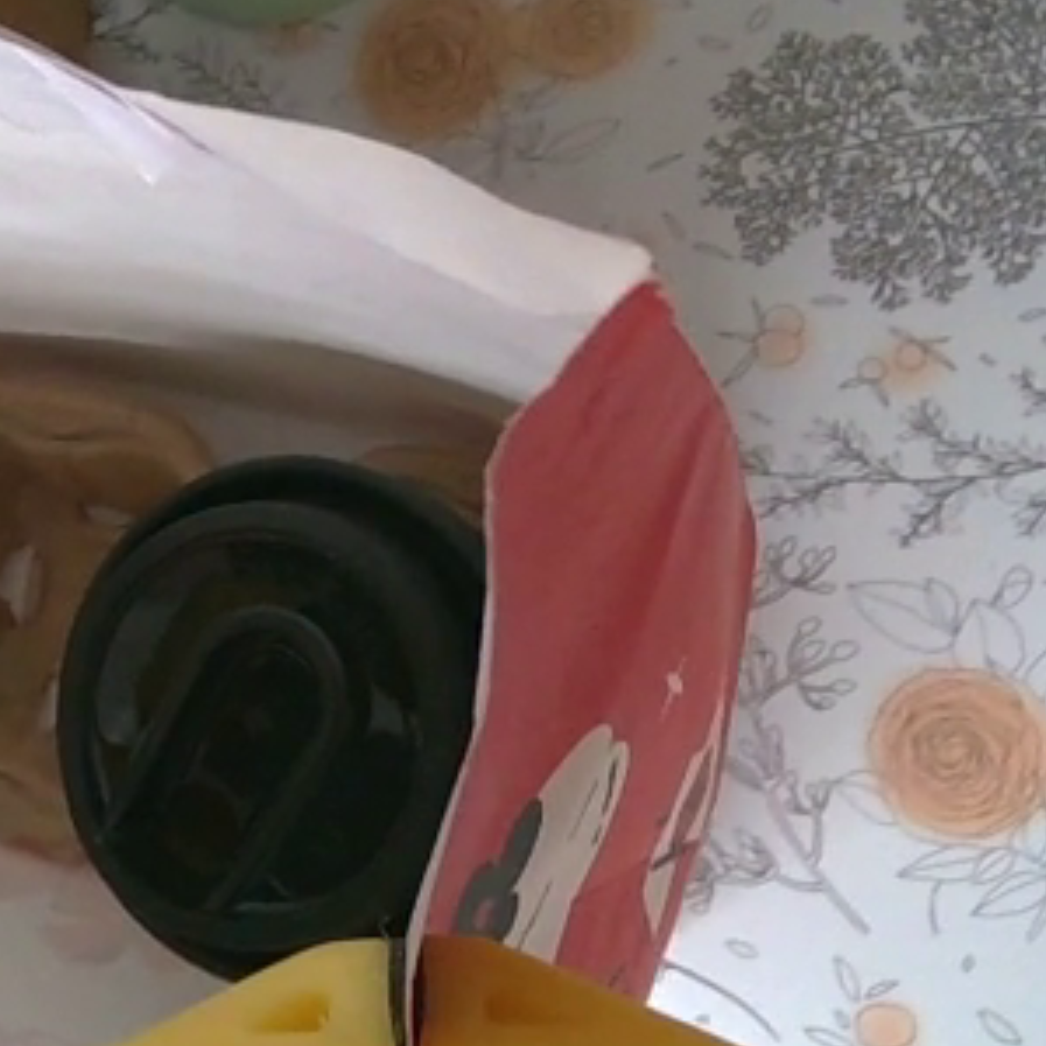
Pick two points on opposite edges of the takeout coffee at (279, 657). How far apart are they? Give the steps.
True span ~ 8.2 cm
Edge pixels: (181, 953), (345, 462)
Span in the image = sqrt((345 - 181)**2 + (953 - 462)**2) = 518 px
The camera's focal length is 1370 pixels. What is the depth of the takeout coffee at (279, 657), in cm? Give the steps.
Distance = focal length * true span / span in the image = 1370 * 8.2 / 518 = 21.7 cm
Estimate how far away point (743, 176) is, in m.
0.340
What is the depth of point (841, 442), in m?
0.328
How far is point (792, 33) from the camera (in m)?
0.340
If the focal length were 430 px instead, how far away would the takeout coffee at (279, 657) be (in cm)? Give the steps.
Distance = focal length * true span / span in the image = 430 * 8.2 / 518 = 6.8 cm
